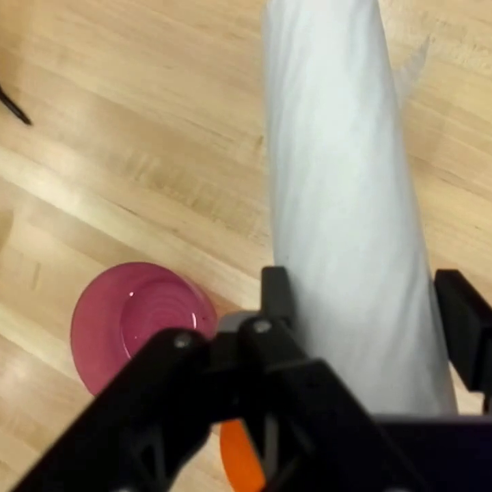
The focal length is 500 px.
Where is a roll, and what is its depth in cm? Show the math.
Position in the image: (349, 248)
Endpoints: (272, 223), (415, 197)
Size in pixels = sqrt((415 - 272)^2 + (223 - 197)^2) = 145 px
Actual size ≈ 4.7 cm
Distance = focal length * actual size / size in pixels = 500 * 4.7 / 145 = 16.2 cm
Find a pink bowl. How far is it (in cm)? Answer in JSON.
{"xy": [137, 301], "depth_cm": 41.6}
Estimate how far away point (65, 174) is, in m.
0.442
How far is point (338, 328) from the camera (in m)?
0.142
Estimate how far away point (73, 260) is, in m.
0.445
